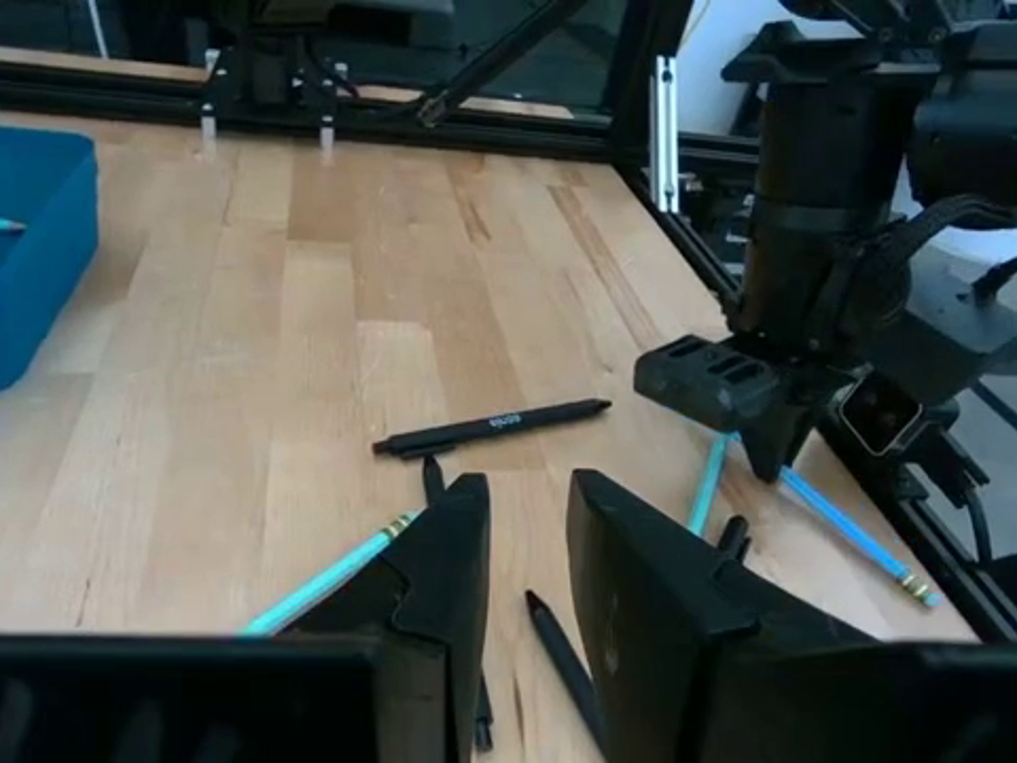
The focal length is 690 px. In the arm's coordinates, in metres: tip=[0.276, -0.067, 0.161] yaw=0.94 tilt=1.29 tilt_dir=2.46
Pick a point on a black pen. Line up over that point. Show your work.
Black pen: pixel (496, 431)
Spot straight below the gripper: below the picture
Gap right in the picture ≈ 0.035 m
Gap up in the picture ≈ 0.209 m
Picture right, in the arm's axes = (cos(yaw), sin(yaw)) = (cos(0.94), sin(0.94)) = (0.590, 0.808)
Picture up, in the arm's axes = (-sin(yaw), cos(yaw)) = (-0.808, 0.590)
Move = gap right × picture right + gap up × picture up = 0.035 × (0.590, 0.808) + 0.209 × (-0.808, 0.590) = (-0.148, 0.152) m
New position = tip + move = (0.276, -0.067) + (-0.148, 0.152) = (0.128, 0.085) m
Length of the move = √((-0.148)² + 0.152²) = 0.212 m
Lined up already (within 0.02 m)? 0.212 ≥ 0.02, so no
